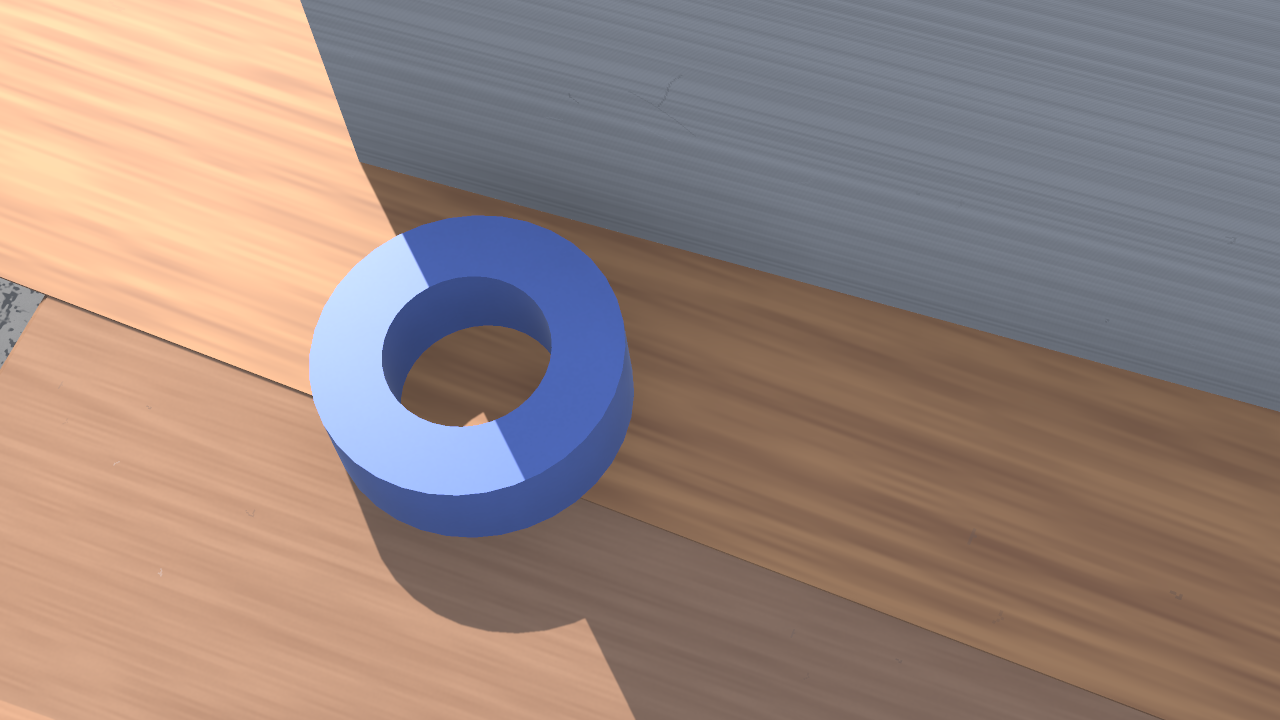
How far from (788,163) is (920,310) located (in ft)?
0.155

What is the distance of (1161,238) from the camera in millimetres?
336

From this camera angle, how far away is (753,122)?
0.350m

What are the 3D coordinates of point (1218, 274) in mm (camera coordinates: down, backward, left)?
(-15, -340, -99)

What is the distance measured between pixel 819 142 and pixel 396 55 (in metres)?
0.084

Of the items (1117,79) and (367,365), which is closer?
(1117,79)

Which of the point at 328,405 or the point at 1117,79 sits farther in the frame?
the point at 328,405

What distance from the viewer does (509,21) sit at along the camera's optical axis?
0.350 meters

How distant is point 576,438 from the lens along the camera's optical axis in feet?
1.178

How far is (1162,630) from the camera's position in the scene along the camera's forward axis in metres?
0.352

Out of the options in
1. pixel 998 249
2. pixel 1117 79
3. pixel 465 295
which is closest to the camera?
pixel 1117 79

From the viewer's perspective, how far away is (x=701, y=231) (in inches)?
15.34

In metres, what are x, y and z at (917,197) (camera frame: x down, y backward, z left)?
(-0.029, -0.352, -0.049)

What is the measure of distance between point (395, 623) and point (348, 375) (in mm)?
47

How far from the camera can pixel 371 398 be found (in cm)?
36.6

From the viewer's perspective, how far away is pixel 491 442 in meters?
0.360

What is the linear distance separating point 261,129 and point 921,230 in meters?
0.147

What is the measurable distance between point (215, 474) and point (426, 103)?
0.083 meters

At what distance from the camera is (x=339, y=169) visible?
16.34 inches

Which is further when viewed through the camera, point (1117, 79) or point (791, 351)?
point (791, 351)

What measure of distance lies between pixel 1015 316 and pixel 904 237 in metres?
0.028

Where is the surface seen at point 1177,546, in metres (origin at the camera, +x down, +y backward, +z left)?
(0.034, -0.360, -0.097)

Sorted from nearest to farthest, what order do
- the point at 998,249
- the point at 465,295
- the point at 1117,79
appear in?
the point at 1117,79
the point at 998,249
the point at 465,295
